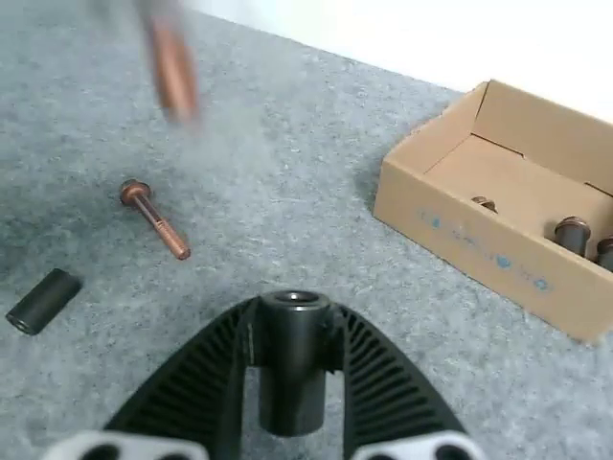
(1) How far back from the lens is point (380, 158)?
Solution: 35.8 centimetres.
(2) How far away from the viewer does the loose black sleeve at pixel (43, 300) sit?
Solution: 23.3 centimetres.
(3) Looking at this photo, what's the depth of point (7, 163)?
Solution: 32.7 centimetres.
(4) Which one is deeper in the image, point (476, 54) or point (10, 368)?
Solution: Point (476, 54).
(5) How much distance separates the camera from point (544, 284)?
Solution: 23.9 centimetres.
(6) Given point (190, 425) and point (324, 126), return the one farther from the camera.
Solution: Point (324, 126).
(7) Give the 3D distance separating point (7, 163) and the loose black sleeve at pixel (43, 300).
Solution: 15.6 centimetres.
